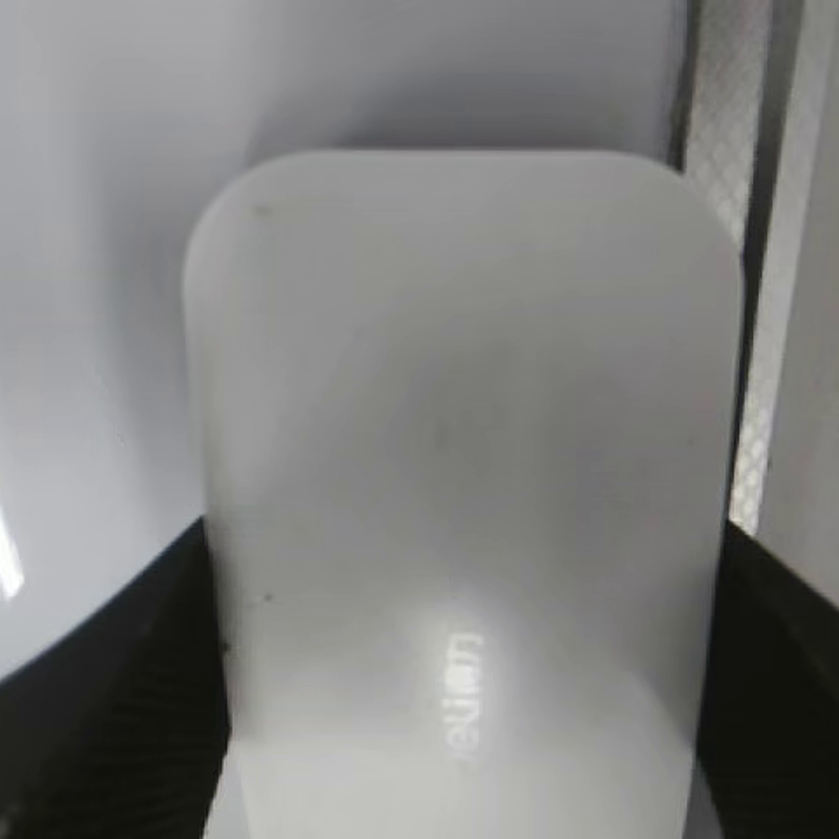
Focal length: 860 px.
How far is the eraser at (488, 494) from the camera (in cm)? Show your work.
Physical span ≈ 6.1 cm
Edges: (208, 494), (724, 494)
Apparent span = 724 − 208 = 516 px
Depth = focal length × physical span / apparent span = 860 × 6.1 / 516 = 10.2 cm
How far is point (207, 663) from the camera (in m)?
0.096
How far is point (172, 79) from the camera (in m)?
0.116
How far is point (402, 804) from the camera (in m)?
0.112
